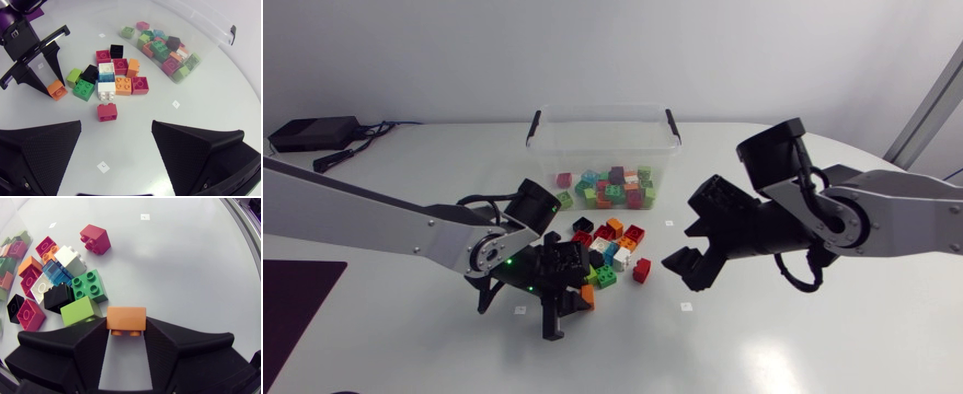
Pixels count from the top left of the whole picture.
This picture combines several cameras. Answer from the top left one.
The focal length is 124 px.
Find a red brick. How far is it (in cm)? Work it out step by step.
Pixel: (107, 112)
Edges: (97, 113), (117, 111)
Apparent size = √((117 - 97)² + (113 - 111)²) = 20 px
True size ≈ 3.2 cm
Distance from the camera = focal length × true size / apparent size = 124 × 3.2 / 20 = 19.8 cm
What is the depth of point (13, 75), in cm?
15.1
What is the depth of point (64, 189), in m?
0.152
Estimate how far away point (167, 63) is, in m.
0.265
